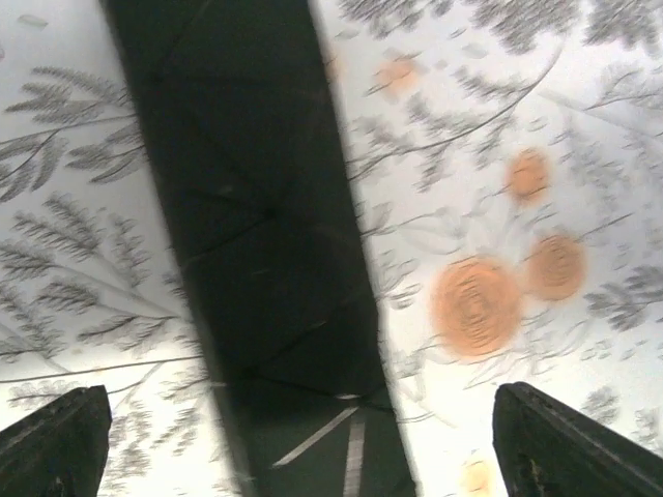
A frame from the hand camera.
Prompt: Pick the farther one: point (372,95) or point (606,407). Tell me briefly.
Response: From the camera's viewpoint, the farther of point (372,95) and point (606,407) is point (606,407).

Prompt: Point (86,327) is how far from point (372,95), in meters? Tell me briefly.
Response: The direct distance between point (372,95) and point (86,327) works out to 0.122 m.

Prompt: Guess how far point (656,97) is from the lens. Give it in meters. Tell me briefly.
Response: From the lens, point (656,97) is about 0.208 m away.

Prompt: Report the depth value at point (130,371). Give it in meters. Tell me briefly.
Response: From the lens, point (130,371) is about 0.133 m away.

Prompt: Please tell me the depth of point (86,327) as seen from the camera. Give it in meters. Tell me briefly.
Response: Seen from the camera, point (86,327) lies at a depth of 0.128 m.

